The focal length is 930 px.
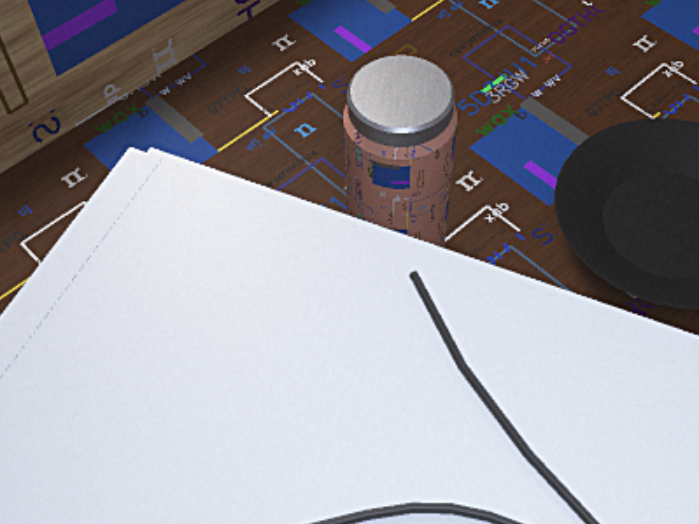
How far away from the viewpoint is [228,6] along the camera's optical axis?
76.1cm

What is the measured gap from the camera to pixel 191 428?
310 mm

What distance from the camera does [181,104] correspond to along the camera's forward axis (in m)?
0.732

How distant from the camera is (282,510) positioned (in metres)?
0.292

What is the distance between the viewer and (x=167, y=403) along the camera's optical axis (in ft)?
1.036

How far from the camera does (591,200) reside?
25.77 inches

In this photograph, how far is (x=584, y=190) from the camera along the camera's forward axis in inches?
25.81

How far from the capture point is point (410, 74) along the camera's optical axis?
0.531m

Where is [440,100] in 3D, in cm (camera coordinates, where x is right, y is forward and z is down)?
(5.0, 51.9, -8.8)

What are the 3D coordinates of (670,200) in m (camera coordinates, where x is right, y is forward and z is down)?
(0.226, 0.659, -0.043)

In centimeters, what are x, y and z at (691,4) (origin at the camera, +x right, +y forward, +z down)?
(28.2, 78.3, -21.2)

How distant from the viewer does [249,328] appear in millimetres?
333
